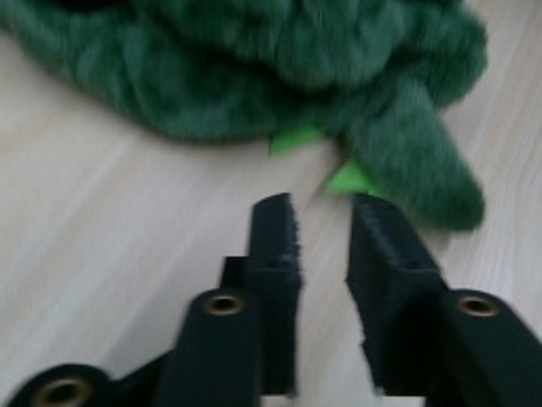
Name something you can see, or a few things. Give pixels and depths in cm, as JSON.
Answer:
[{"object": "green plush garment", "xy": [257, 45], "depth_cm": 15.4}]

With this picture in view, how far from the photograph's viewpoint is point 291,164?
0.181 metres

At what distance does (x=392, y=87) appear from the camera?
0.544ft

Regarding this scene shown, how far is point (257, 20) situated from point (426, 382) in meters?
0.119

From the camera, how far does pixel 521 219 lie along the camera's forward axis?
0.589ft

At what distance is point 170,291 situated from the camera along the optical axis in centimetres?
15.2

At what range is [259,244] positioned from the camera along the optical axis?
85mm

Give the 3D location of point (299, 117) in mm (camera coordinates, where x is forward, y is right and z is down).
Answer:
(174, 11, -32)

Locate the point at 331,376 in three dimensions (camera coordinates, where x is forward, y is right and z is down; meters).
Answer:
(0.144, 0.019, 0.054)

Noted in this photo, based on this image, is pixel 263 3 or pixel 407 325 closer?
pixel 407 325

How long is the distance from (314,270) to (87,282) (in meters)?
0.076

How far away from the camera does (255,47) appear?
0.154 metres

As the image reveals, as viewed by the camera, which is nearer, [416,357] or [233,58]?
[416,357]

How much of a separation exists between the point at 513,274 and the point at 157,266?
5.06 inches

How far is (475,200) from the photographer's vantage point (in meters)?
0.151

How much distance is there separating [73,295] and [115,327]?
18 millimetres

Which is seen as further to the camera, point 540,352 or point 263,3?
point 263,3

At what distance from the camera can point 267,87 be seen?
0.170 m
